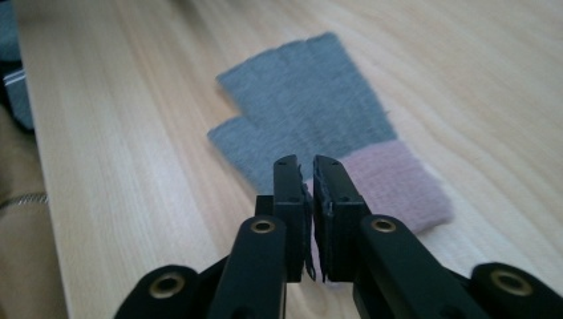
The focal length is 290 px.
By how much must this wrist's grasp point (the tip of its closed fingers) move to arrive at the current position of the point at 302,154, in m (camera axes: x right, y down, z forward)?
(0.004, -0.009, 0.060)

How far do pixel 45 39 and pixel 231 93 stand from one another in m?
0.184

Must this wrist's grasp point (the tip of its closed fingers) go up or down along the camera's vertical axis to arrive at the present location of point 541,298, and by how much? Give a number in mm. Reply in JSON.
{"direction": "down", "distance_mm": 18}

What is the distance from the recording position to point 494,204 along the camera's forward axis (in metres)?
0.156

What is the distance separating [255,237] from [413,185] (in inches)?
4.51

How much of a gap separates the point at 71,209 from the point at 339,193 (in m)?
0.175

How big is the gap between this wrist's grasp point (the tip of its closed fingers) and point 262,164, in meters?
0.063

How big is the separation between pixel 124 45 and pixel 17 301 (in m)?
0.188

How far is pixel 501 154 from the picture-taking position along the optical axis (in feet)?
0.552

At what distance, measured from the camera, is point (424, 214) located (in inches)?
5.61

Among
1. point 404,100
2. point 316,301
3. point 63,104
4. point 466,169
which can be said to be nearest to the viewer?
point 316,301

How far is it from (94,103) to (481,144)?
0.261 metres

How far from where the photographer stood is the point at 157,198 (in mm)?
173

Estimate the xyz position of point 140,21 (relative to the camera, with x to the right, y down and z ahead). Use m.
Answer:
(-0.121, -0.118, 0.245)

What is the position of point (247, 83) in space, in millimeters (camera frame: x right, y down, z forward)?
(-23, -53, 202)

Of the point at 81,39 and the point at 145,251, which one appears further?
the point at 81,39

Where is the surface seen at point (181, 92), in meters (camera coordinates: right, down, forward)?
(-0.072, -0.048, 0.208)

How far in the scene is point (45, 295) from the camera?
16.5cm

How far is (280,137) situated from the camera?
7.13 inches

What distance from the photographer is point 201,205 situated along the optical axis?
16.9cm

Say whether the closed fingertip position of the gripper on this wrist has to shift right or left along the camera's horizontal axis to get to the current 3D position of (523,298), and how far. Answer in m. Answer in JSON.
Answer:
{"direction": "right", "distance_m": 0.034}

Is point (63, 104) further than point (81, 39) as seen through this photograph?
No

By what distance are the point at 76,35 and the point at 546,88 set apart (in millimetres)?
357

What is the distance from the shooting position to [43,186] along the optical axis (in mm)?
191

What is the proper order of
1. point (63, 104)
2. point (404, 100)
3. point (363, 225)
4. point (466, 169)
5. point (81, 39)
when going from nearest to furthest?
point (363, 225)
point (466, 169)
point (404, 100)
point (63, 104)
point (81, 39)

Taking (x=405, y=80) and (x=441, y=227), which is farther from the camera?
(x=405, y=80)

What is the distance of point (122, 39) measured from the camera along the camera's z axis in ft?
0.780
